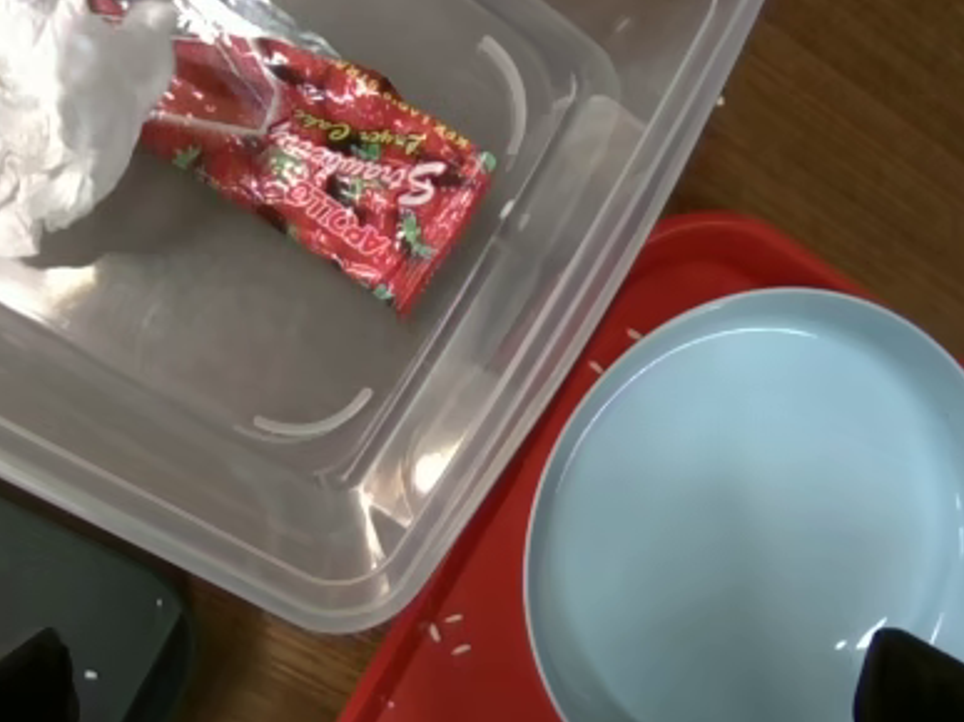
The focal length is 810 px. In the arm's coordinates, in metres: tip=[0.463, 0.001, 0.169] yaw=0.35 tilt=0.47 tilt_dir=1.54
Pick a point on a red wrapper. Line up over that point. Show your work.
Red wrapper: pixel (290, 125)
Going straight down, the gripper lands at: (402, 538)
Gap right in the image ≈ -0.026 m
Gap up in the image ≈ 0.105 m
Image right, in the arm's axes = (cos(yaw), sin(yaw)) = (cos(0.35), sin(0.35)) = (0.939, 0.343)
Image up, in the arm's axes = (-sin(yaw), cos(yaw)) = (-0.343, 0.939)
Move = gap right × image right + gap up × image up = -0.026 × (0.939, 0.343) + 0.105 × (-0.343, 0.939) = (-0.060, 0.090) m
Goal = tip + move = (0.463, 0.001) + (-0.060, 0.090) = (0.403, 0.091) m
Length of the move = √((-0.060)² + 0.090²) = 0.108 m
Lined up to begin with (within 0.02 m)? 0.108 ≥ 0.02, so no
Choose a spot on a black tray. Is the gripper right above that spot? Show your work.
Black tray: pixel (58, 581)
Going straight down, the gripper lands at: (402, 538)
Gap right in the image ≈ -0.098 m
Gap up in the image ≈ -0.031 m
Image right, in the arm's axes = (cos(yaw), sin(yaw)) = (cos(0.35), sin(0.35)) = (0.939, 0.343)
Image up, in the arm's axes = (-sin(yaw), cos(yaw)) = (-0.343, 0.939)
Move = gap right × image right + gap up × image up = -0.098 × (0.939, 0.343) + (-0.031) × (-0.343, 0.939) = (-0.081, -0.063) m
Goal = tip + move = (0.463, 0.001) + (-0.081, -0.063) = (0.382, -0.062) m
Length of the move = √((-0.081)² + (-0.063)²) = 0.103 m
Lined up (within 0.02 m)? 0.103 ≥ 0.02, so no
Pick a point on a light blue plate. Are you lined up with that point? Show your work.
Light blue plate: pixel (778, 506)
Going straight down, the gripper lands at: (402, 538)
Gap right in the image ≈ 0.146 m
Gap up in the image ≈ -0.014 m (measured in the arm's xy plane; from this camera angle, the point appears above the landing spot)
Image right, in the arm's axes = (cos(yaw), sin(yaw)) = (cos(0.35), sin(0.35)) = (0.939, 0.343)
Image up, in the arm's axes = (-sin(yaw), cos(yaw)) = (-0.343, 0.939)
Move = gap right × image right + gap up × image up = 0.146 × (0.939, 0.343) + (-0.014) × (-0.343, 0.939) = (0.142, 0.037) m
Goal = tip + move = (0.463, 0.001) + (0.142, 0.037) = (0.605, 0.038) m
Length of the move = √(0.142² + 0.037²) = 0.147 m
Lined up (within 0.02 m)? 0.147 ≥ 0.02, so no
